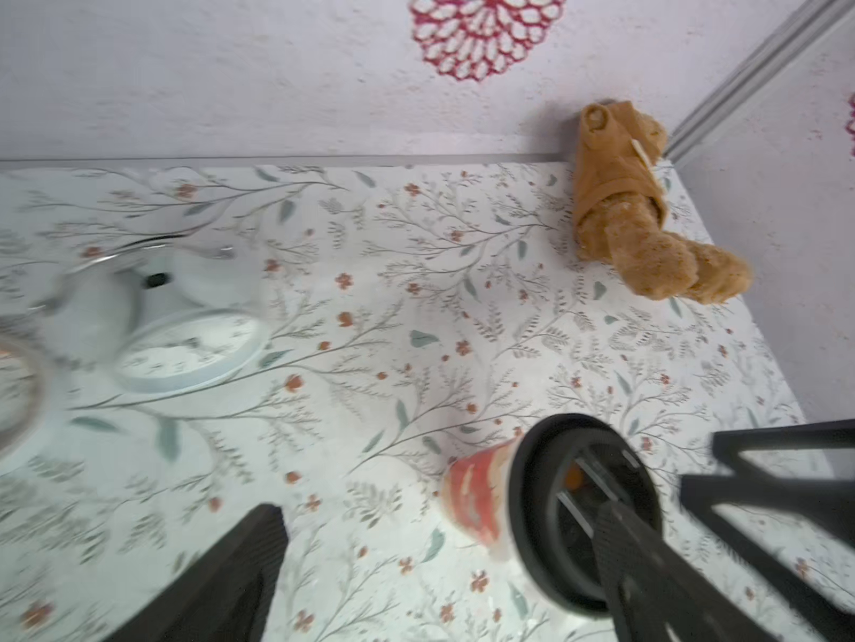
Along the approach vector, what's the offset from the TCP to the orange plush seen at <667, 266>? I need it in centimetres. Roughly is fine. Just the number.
28
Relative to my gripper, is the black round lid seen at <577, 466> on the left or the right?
right
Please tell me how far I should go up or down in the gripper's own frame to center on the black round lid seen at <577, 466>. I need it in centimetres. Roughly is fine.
5 down
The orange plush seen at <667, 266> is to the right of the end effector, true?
Yes
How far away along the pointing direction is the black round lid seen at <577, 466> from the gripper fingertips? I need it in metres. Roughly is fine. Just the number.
0.06
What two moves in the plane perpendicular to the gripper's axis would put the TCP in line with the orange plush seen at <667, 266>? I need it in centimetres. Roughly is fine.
22 right, then 3 down
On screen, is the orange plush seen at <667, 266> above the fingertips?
Yes
